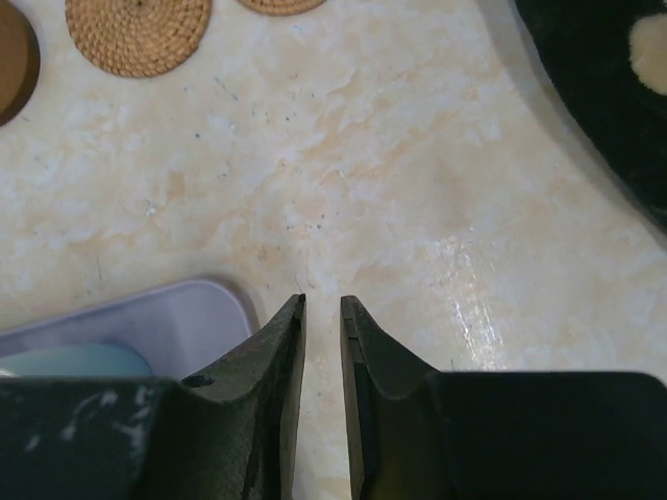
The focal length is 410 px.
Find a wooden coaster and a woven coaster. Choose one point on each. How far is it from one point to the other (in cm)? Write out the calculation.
Wooden coaster: at (19, 47), depth ≈ 28.9 cm
Woven coaster: at (138, 39), depth ≈ 28.8 cm
Offset in the image plane ≈ 8.5 cm
Depth offset = 28.9 - 28.8 = 0.1 cm
Distance = sqrt(offset in the image plane^2 + depth offset^2) = sqrt(8.5^2 + 0.1^2) = 8.5 cm
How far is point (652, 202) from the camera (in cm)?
23.9
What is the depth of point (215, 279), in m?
0.284
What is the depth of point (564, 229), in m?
0.269
